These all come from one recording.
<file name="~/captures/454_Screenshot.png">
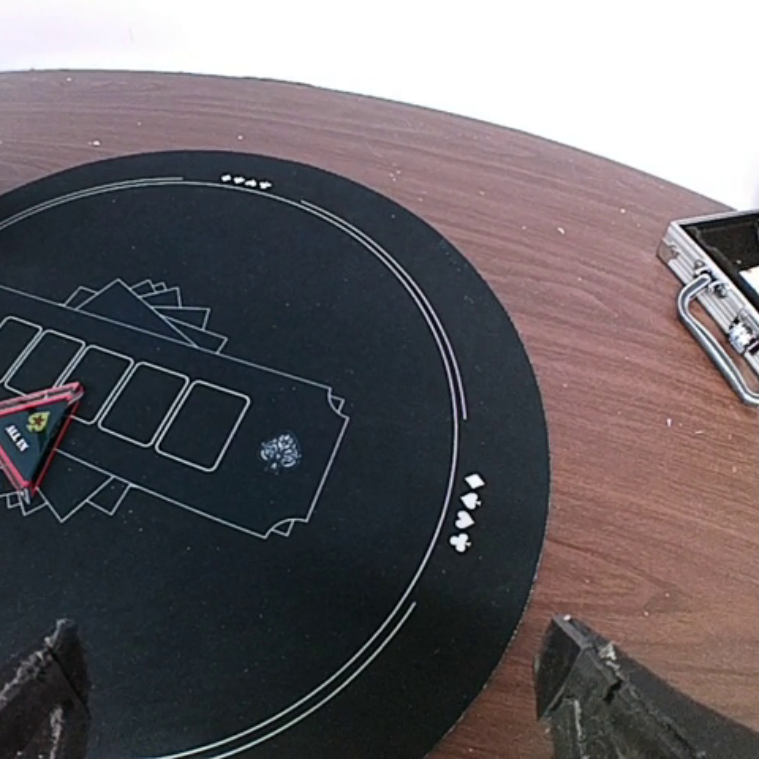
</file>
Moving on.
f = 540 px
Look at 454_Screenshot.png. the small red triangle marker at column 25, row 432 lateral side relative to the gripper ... Left.
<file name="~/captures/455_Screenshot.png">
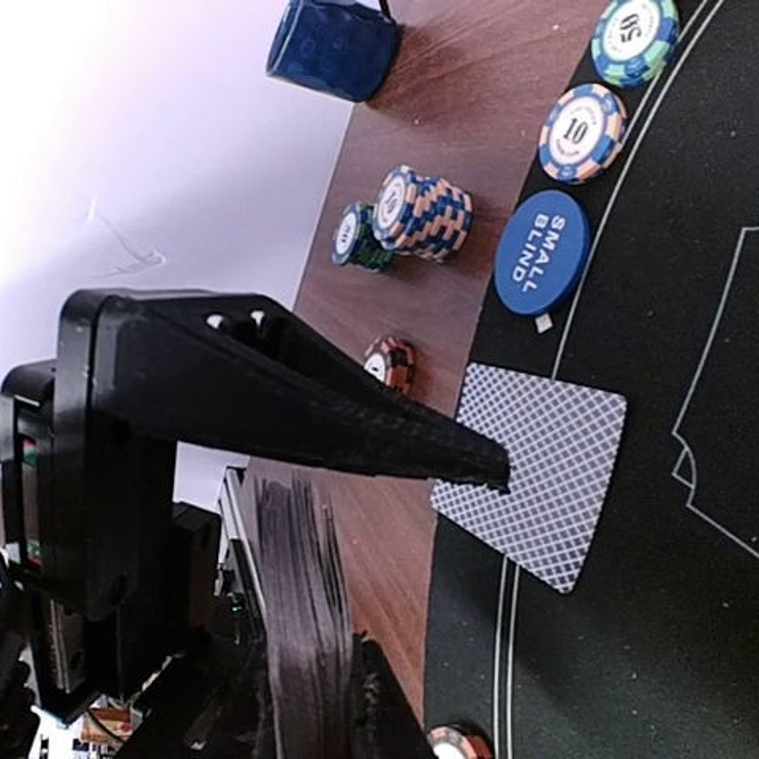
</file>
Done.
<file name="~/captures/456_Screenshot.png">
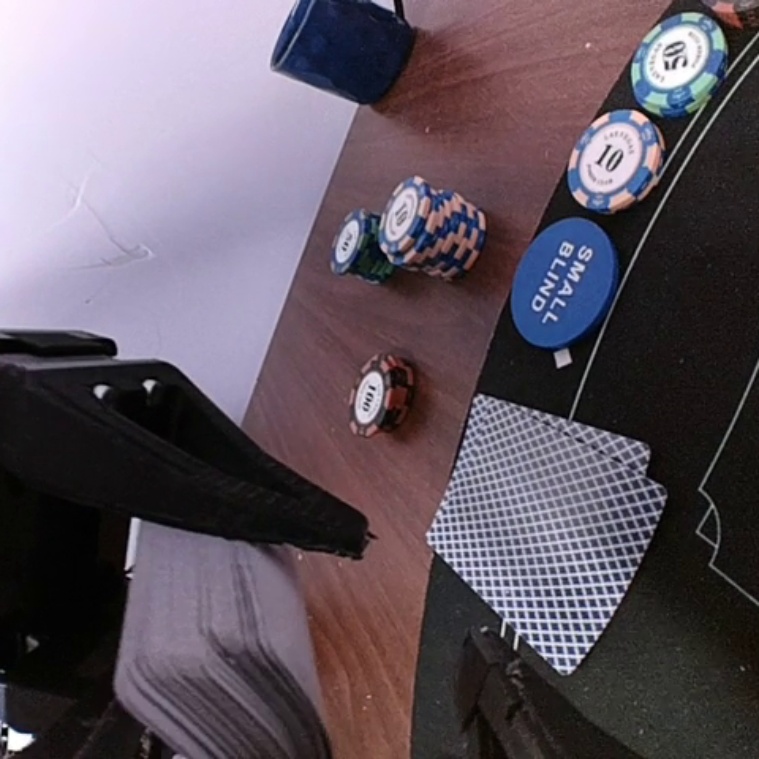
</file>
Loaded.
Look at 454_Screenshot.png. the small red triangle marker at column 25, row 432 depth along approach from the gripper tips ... 6.2 inches.
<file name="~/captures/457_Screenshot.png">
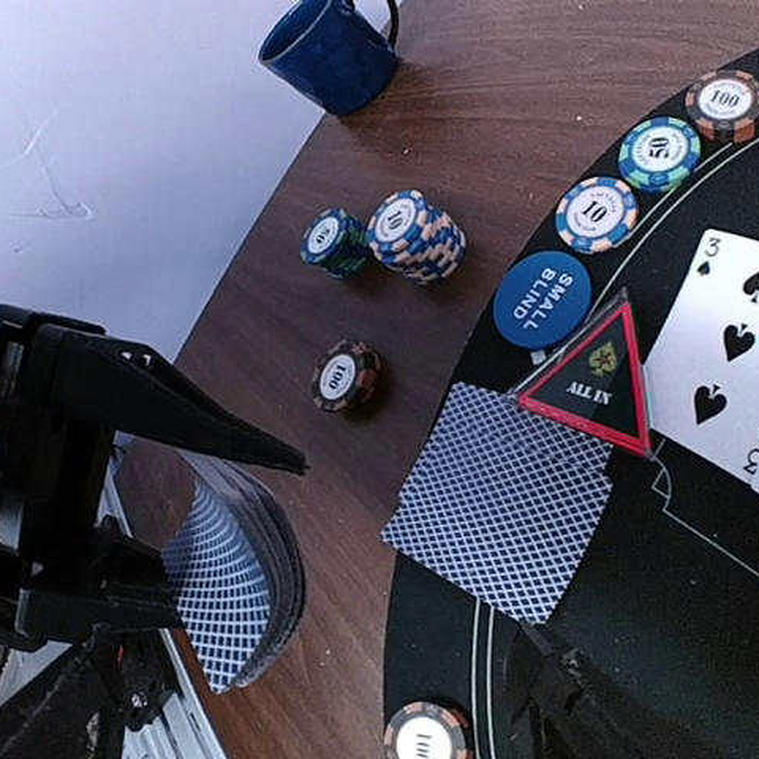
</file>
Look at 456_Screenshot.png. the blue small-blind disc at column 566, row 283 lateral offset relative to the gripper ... 3.4 inches right.
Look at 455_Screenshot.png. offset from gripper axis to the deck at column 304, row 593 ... 0.1 inches left; 0.7 inches up.
